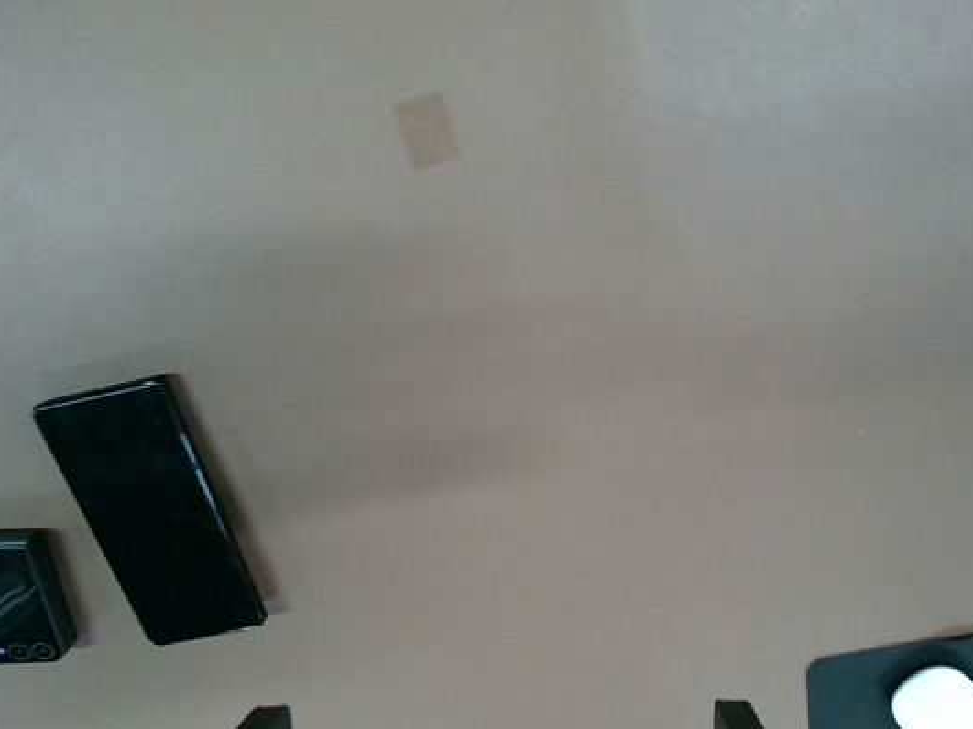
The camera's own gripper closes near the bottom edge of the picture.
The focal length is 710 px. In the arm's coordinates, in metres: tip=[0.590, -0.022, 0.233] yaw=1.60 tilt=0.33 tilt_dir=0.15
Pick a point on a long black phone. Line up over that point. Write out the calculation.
Long black phone: at (149, 508)
Going straight down, the gripper lands at: (512, 383)
Gap right in the picture ≈ -0.204 m
Gap up in the picture ≈ -0.062 m
Picture right, in the arm's axes = (cos(yaw), sin(yaw)) = (cos(1.60), sin(1.60)) = (-0.029, 1.000)
Picture up, in the arm's axes = (-sin(yaw), cos(yaw)) = (-1.000, -0.029)
Move = gap right × picture right + gap up × picture up = -0.204 × (-0.029, 1.000) + (-0.062) × (-1.000, -0.029) = (0.068, -0.202) m
Goal = tip + move = (0.590, -0.022) + (0.068, -0.202) = (0.658, -0.224) m
Length of the move = √(0.068² + (-0.202)²) = 0.213 m
Lined up before moving (within 0.02 m)? 0.213 ≥ 0.02, so no
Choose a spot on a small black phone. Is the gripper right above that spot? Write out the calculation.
Small black phone: at (11, 596)
Going straight down, the gripper lands at: (512, 383)
Gap right in the picture ≈ -0.293 m
Gap up in the picture ≈ -0.114 m
Picture right, in the arm's axes = (cos(yaw), sin(yaw)) = (cos(1.60), sin(1.60)) = (-0.029, 1.000)
Picture up, in the arm's axes = (-sin(yaw), cos(yaw)) = (-1.000, -0.029)
Move = gap right × picture right + gap up × picture up = -0.293 × (-0.029, 1.000) + (-0.114) × (-1.000, -0.029) = (0.122, -0.290) m
Goal = tip + move = (0.590, -0.022) + (0.122, -0.290) = (0.712, -0.312) m
Length of the move = √(0.122² + (-0.290)²) = 0.315 m
Lined up (within 0.02 m)? 0.315 ≥ 0.02, so no
